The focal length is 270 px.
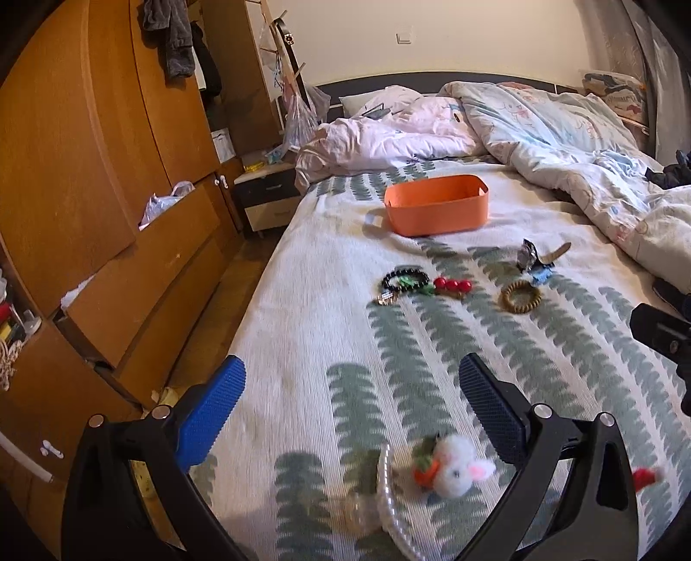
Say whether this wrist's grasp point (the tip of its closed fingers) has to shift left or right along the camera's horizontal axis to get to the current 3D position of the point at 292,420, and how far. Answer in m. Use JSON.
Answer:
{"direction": "left", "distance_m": 0.053}

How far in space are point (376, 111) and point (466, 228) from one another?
0.89 meters

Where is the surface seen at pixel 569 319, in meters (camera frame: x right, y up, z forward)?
(0.262, -0.045, 0.230)

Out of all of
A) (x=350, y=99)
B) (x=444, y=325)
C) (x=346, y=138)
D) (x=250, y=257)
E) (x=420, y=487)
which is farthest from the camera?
(x=250, y=257)

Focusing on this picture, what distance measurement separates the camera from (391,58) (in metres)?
1.21

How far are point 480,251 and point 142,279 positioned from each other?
872 millimetres

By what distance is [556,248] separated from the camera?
34.1cm

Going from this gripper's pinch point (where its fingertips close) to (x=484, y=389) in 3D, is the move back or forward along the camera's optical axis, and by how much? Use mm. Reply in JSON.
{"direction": "back", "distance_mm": 47}

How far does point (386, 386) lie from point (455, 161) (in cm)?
83.0

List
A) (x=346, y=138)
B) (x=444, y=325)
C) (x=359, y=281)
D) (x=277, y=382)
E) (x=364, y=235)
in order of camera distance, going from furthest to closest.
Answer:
(x=346, y=138), (x=364, y=235), (x=359, y=281), (x=444, y=325), (x=277, y=382)

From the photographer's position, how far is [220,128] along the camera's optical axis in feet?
4.77

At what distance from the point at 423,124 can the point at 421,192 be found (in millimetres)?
565

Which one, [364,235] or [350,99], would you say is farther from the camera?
[350,99]

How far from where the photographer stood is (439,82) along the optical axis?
1243 millimetres

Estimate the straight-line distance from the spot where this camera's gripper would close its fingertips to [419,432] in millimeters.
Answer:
141

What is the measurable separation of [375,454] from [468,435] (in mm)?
85

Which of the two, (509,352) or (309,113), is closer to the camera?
(509,352)

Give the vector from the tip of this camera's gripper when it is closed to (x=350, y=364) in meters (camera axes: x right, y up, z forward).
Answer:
(0.003, -0.055, 0.149)

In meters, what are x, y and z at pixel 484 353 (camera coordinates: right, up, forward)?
(0.147, -0.078, 0.252)

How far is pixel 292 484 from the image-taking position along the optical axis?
178 mm

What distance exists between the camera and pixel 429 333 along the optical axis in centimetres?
29.6

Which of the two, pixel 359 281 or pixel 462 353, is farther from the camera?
pixel 359 281

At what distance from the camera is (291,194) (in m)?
1.45

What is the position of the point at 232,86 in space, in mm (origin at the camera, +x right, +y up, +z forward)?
(-740, 1257, 1266)

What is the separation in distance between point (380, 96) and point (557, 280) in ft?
4.01

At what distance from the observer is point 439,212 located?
1.410 ft

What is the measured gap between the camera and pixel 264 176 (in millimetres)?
1389
